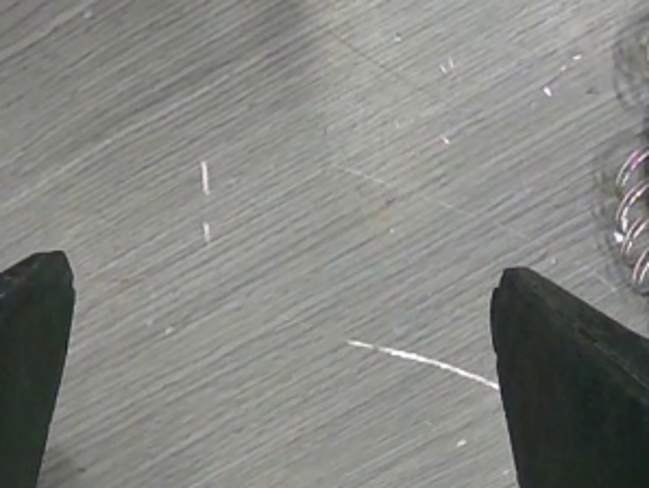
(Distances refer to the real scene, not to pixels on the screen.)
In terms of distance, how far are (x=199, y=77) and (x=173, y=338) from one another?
0.278ft

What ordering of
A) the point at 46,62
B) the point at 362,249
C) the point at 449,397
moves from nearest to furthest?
the point at 46,62 → the point at 362,249 → the point at 449,397

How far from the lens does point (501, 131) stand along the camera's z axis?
0.262 meters

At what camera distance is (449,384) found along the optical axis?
297mm

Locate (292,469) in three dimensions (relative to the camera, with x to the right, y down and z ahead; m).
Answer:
(-0.011, 0.077, 0.301)

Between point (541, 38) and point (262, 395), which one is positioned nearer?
point (541, 38)

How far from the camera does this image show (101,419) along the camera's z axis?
0.918ft

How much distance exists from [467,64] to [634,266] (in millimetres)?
95

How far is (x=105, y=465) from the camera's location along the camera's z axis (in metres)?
0.287

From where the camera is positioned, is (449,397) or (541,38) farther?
(449,397)

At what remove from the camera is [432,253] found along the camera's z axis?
0.904 feet

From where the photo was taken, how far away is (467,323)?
28.9 cm

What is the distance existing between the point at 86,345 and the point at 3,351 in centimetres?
15.8

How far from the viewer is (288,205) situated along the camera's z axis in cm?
26.0

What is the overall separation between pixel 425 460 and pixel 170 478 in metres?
0.089

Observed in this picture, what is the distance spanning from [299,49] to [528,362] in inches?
5.44

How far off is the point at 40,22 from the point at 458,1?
0.118 metres

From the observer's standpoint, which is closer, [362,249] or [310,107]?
[310,107]

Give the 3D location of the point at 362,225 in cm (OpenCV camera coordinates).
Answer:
(1.2, -0.6, 26.7)

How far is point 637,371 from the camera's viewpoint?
9.7 cm

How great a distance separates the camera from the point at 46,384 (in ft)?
0.449

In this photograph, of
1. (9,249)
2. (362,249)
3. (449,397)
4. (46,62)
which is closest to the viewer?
(46,62)

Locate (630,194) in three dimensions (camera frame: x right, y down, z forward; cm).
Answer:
(9.9, -1.6, 27.9)
